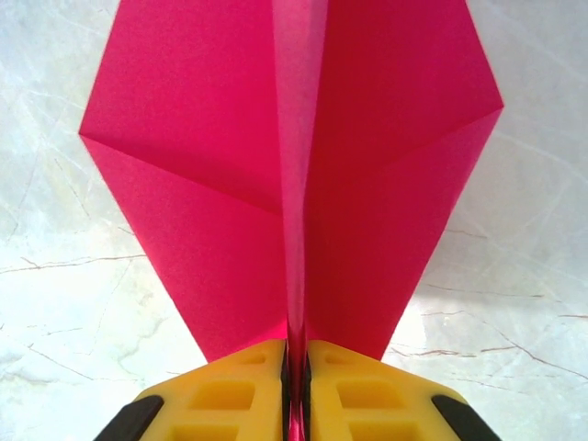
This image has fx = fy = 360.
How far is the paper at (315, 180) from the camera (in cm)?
8.2
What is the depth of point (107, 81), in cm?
7.6
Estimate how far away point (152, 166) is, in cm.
8.0
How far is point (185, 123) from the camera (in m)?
0.079
